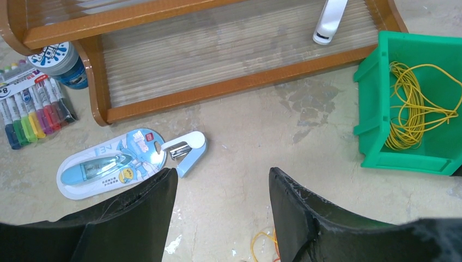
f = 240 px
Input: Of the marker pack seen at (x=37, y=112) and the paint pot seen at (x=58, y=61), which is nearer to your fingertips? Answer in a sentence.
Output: Relative to the fingertips, the closer of the marker pack seen at (x=37, y=112) and the paint pot seen at (x=58, y=61) is the paint pot.
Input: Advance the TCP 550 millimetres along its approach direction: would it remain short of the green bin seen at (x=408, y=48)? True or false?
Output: false
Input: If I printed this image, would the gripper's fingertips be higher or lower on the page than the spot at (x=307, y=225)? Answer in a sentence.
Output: In the image, the gripper's fingertips appear higher than the spot at (x=307, y=225).
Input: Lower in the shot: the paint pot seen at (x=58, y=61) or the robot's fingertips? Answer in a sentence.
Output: The robot's fingertips are lower in the shot.
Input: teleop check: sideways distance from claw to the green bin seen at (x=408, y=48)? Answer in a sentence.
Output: I need to move sideways to line up with the green bin seen at (x=408, y=48), and the move is 254 millimetres to the right.
